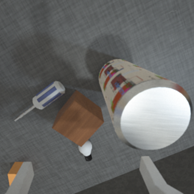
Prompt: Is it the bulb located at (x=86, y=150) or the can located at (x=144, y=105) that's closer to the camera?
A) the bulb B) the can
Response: B

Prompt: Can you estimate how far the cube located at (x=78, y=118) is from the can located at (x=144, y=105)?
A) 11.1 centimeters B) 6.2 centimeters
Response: A

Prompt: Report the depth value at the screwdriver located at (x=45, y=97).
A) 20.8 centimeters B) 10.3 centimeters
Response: A

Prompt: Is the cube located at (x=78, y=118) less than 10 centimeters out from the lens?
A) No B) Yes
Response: A

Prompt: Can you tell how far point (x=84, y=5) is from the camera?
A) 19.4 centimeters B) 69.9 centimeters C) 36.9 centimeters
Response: A

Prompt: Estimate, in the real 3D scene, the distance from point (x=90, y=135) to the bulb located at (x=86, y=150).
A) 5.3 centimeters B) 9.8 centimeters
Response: A

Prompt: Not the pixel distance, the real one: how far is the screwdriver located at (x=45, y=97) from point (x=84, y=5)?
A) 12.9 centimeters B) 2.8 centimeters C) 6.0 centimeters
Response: A

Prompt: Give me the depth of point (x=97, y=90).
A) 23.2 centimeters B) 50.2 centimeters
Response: A

